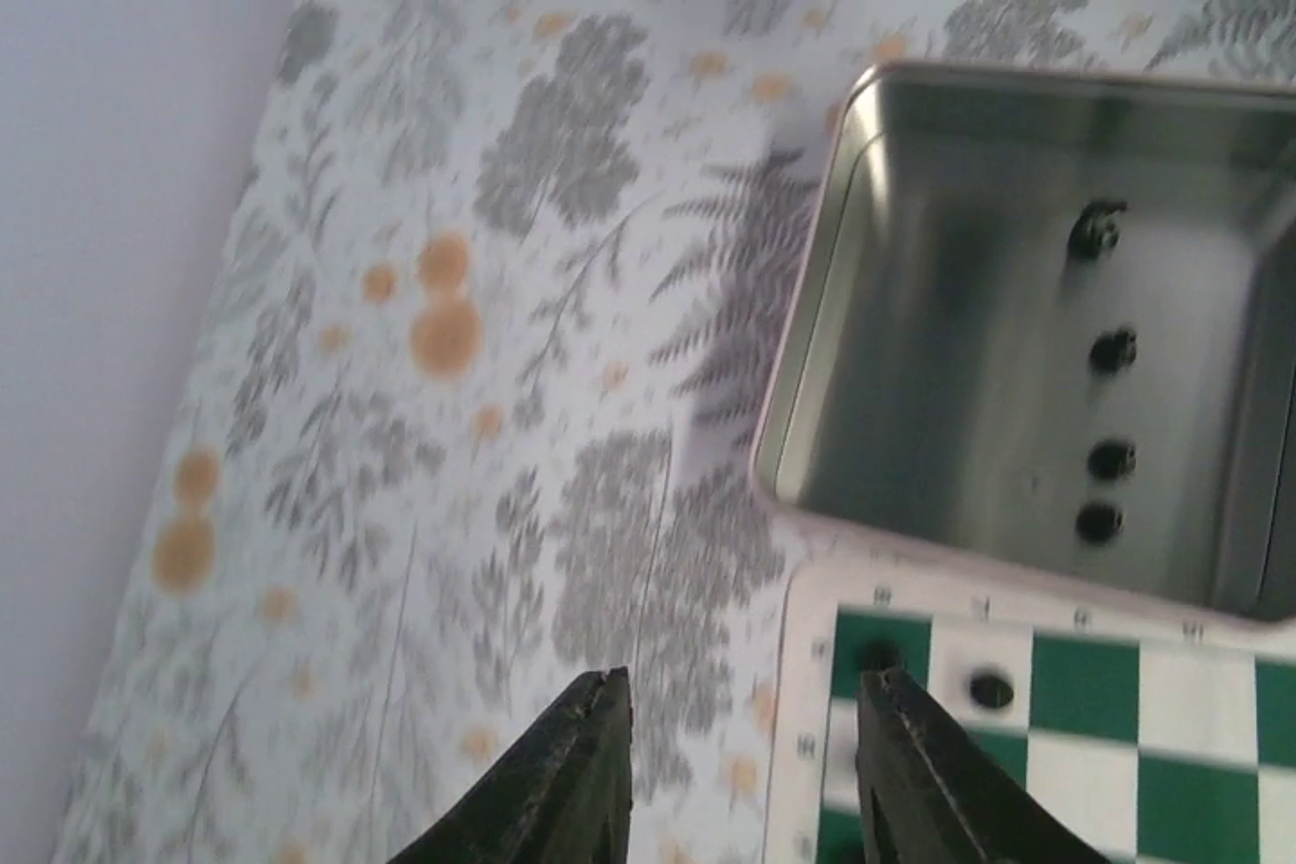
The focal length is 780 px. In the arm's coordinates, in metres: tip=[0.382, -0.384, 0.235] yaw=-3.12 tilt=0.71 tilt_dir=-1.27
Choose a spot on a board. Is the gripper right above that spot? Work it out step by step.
Board: at (1219, 742)
Spot straight below the gripper: (877, 650)
Gap right in the image ≈ 0.117 m
Gap up in the image ≈ -0.032 m
Image right, in the arm's axes = (cos(yaw), sin(yaw)) = (cos(-3.12), sin(-3.12)) = (-1.000, -0.022)
Image up, in the arm's axes = (-sin(yaw), cos(yaw)) = (0.022, -1.000)
Move = gap right * image right + gap up * image up = 0.117 * (-1.000, -0.022) + (-0.032) * (0.022, -1.000) = (-0.118, 0.029) m
Target = tip + move = (0.382, -0.384) + (-0.118, 0.029) = (0.264, -0.355) m
Length of the move = sqrt((-0.118)^2 + 0.029^2) = 0.122 m
Lined up (within 0.02 m)? 0.122 >= 0.02, so no
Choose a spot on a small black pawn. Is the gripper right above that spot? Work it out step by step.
Small black pawn: at (1097, 522)
Spot straight below the gripper: (877, 650)
Gap right in the image ≈ 0.085 m
Gap up in the image ≈ 0.046 m
Image right, in the arm's axes = (cos(yaw), sin(yaw)) = (cos(-3.12), sin(-3.12)) = (-1.000, -0.022)
Image up, in the arm's axes = (-sin(yaw), cos(yaw)) = (0.022, -1.000)
Move = gap right * image right + gap up * image up = 0.085 * (-1.000, -0.022) + 0.046 * (0.022, -1.000) = (-0.084, -0.048) m
Target = tip + move = (0.382, -0.384) + (-0.084, -0.048) = (0.298, -0.432) m
Length of the move = sqrt((-0.084)^2 + (-0.048)^2) = 0.097 m
Lined up (within 0.02 m)? 0.097 >= 0.02, so no
